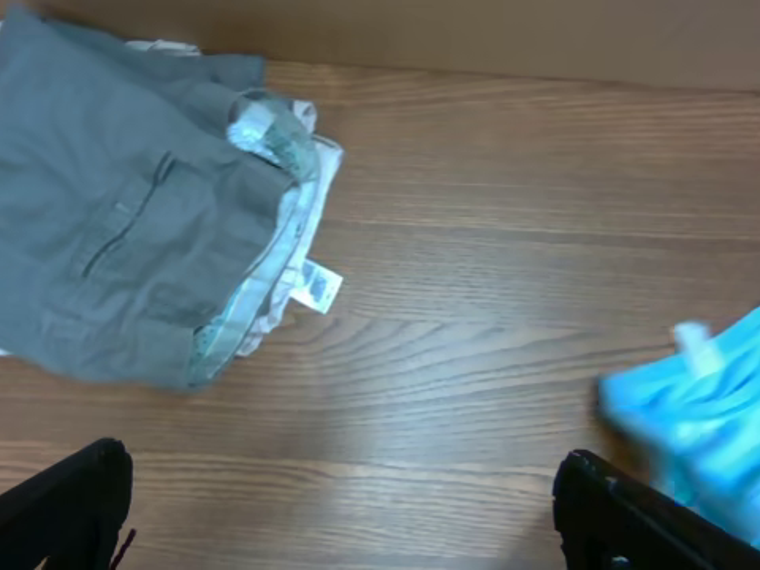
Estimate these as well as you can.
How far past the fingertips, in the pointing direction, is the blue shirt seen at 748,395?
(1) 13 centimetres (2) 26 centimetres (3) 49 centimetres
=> (2)
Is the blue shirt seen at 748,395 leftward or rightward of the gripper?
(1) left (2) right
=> (2)
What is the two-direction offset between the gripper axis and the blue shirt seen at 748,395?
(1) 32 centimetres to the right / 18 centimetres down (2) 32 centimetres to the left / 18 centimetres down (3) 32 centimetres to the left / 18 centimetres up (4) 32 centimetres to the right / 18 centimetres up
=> (1)
